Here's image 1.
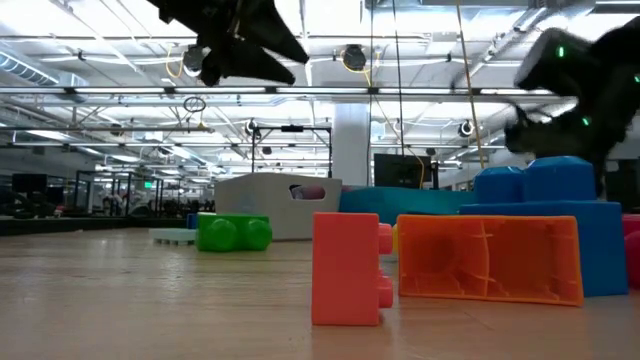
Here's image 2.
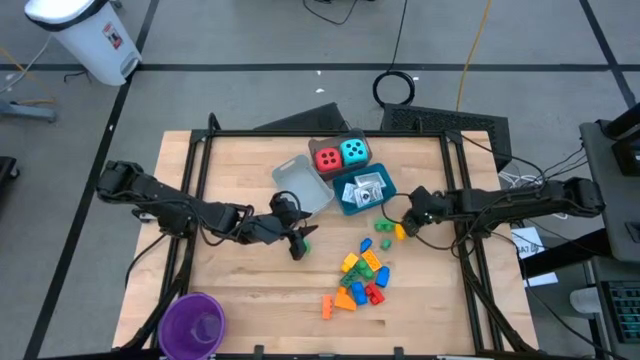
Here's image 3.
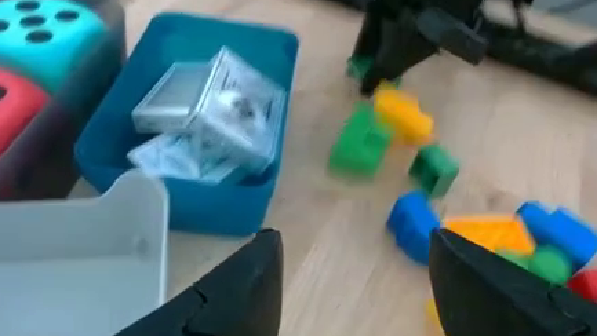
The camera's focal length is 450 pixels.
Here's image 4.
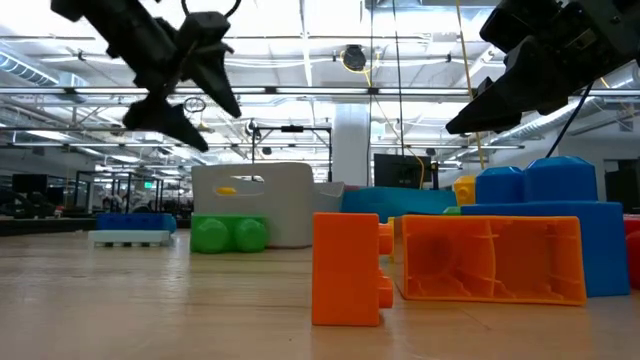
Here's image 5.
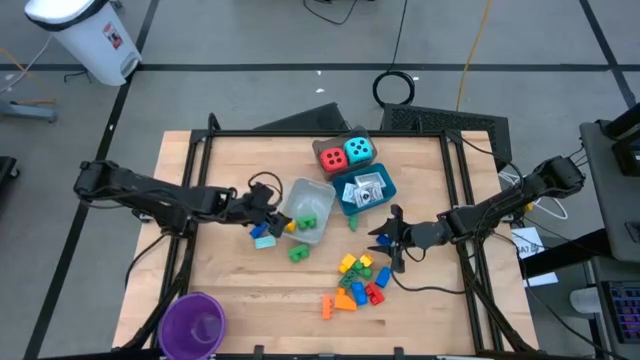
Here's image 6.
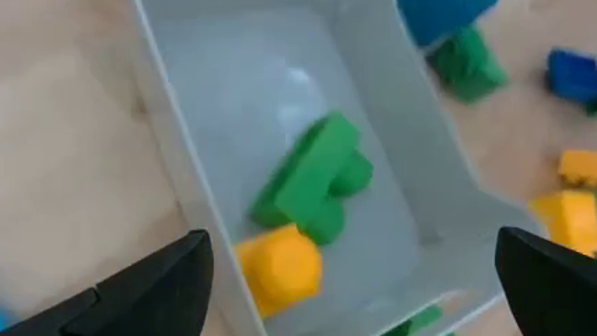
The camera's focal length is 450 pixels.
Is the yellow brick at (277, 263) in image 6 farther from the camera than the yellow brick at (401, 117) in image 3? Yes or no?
no
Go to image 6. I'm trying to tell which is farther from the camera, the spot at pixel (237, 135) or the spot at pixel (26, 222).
the spot at pixel (237, 135)
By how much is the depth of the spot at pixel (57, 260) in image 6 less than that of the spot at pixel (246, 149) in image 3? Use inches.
4.8 in
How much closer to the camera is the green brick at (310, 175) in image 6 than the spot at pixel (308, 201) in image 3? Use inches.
5.5 in
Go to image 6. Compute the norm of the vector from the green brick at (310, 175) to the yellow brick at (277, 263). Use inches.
around 1.9 in
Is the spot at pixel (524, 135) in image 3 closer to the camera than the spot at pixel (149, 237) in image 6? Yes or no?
no
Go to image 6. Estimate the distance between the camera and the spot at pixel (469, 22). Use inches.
around 10.6 in
